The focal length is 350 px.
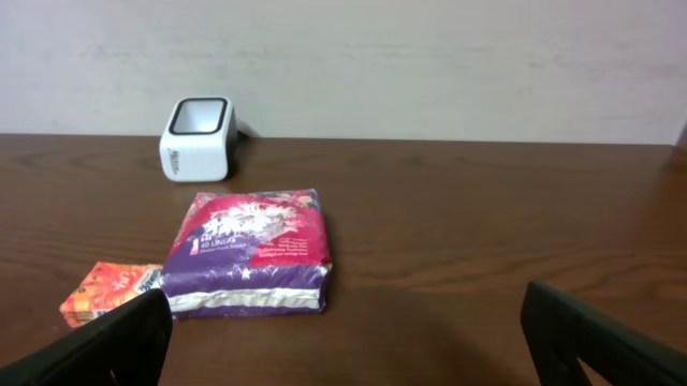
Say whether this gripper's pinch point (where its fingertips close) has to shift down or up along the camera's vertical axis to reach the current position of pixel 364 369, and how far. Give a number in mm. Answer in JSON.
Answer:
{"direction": "down", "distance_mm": 93}

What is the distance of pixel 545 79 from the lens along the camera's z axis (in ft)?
1.788

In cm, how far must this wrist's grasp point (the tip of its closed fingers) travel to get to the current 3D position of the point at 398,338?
19.9

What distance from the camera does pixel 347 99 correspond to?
0.577 metres

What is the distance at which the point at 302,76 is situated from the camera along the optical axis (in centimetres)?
56.2

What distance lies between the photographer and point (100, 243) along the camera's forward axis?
1.217 feet

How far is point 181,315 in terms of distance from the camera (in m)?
0.279

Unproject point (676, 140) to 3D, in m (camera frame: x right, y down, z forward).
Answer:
(0.569, -0.086, 0.585)

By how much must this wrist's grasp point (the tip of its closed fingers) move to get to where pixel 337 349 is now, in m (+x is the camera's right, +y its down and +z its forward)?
(-0.002, 0.085, 0.169)

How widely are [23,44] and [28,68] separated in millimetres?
38

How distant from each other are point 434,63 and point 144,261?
0.478 metres

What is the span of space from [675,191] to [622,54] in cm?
21.7

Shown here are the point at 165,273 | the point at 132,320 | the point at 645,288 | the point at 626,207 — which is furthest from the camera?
the point at 626,207

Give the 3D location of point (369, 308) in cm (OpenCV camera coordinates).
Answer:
(2.5, 10.0, 29.7)

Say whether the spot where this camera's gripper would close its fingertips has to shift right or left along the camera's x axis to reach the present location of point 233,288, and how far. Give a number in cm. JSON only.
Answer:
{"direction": "left", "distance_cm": 8.1}

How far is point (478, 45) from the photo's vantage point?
52.4 centimetres

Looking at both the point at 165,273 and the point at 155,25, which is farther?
the point at 155,25

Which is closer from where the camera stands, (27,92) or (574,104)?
(574,104)

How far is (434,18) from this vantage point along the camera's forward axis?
0.509 metres

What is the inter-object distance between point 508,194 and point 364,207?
191mm

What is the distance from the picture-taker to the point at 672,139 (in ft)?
1.917

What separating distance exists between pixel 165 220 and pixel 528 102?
22.22 inches

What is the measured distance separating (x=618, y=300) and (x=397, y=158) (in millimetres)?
323

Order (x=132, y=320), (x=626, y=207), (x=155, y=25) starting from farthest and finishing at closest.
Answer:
(x=155, y=25)
(x=626, y=207)
(x=132, y=320)

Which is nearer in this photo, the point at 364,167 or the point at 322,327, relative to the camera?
the point at 322,327

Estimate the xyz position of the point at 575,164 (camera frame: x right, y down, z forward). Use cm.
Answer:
(35.8, -4.1, 52.4)

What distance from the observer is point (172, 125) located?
1.563 ft
